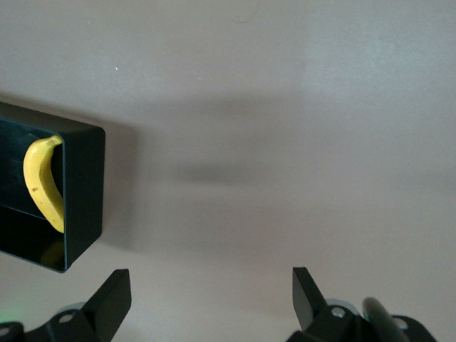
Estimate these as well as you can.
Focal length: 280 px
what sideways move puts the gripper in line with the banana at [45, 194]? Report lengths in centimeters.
30.1 centimeters left.

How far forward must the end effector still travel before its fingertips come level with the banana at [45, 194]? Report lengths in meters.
0.306 meters.

